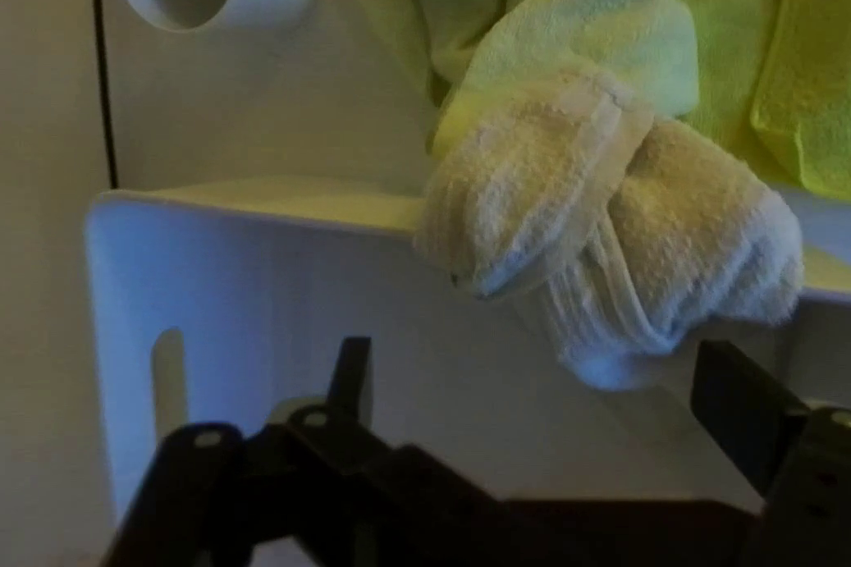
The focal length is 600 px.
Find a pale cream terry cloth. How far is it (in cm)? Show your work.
Location: (599, 221)
Edge pixels: (473, 126), (722, 317)
Span in pixels = √((722 − 473)² + (317 − 126)²) = 314 px
Real span ≈ 12.0 cm
Depth = focal length × real span / span in pixels = 600 × 12.0 / 314 = 22.9 cm
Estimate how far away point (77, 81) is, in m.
0.49
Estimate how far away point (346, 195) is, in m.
0.35
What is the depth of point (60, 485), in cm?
65.4
